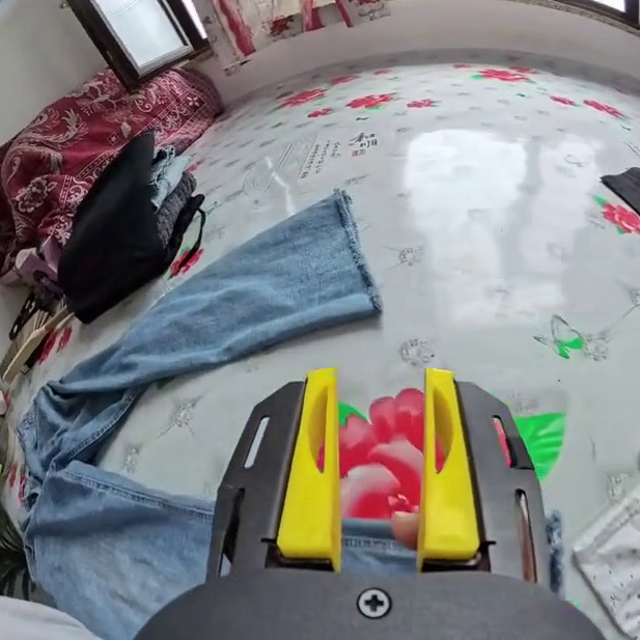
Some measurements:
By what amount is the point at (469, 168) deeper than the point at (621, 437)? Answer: 29 cm
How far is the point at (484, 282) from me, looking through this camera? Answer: 31 cm
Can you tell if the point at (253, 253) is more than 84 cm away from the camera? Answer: no
